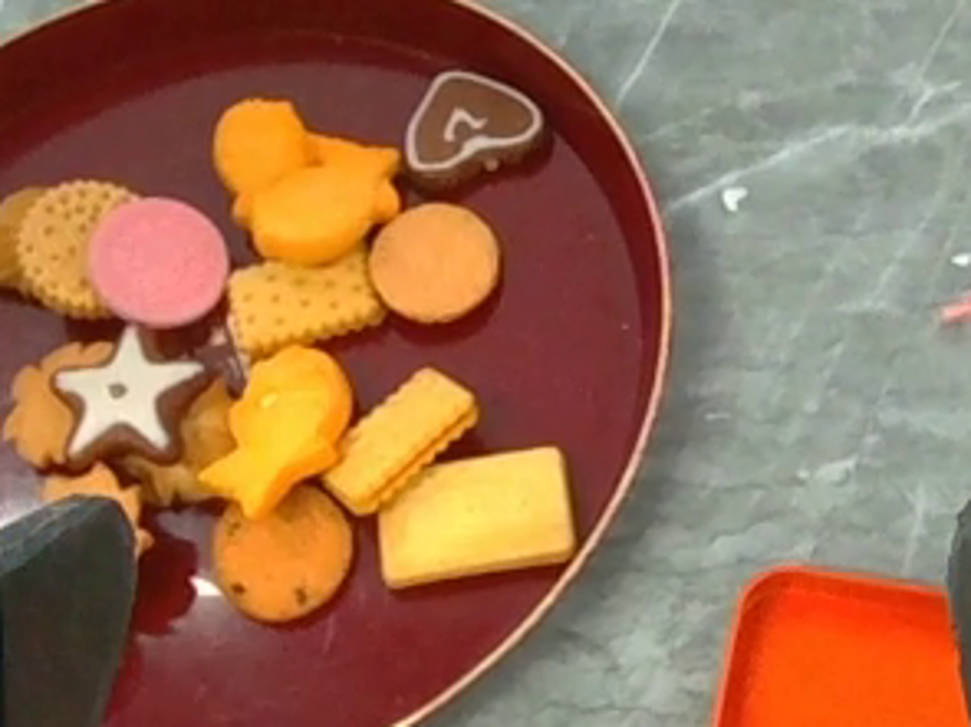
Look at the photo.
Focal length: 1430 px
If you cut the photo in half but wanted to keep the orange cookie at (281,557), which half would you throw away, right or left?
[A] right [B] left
[A]
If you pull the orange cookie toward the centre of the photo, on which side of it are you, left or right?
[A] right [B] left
[A]
